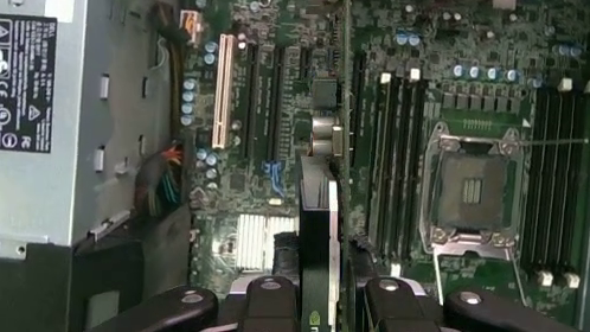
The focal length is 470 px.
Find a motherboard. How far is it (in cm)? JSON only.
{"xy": [473, 90], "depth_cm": 36.1}
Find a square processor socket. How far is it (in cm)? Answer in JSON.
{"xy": [473, 179], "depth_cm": 36.2}
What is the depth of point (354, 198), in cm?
36.4
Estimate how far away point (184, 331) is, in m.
0.09
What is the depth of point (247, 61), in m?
0.36
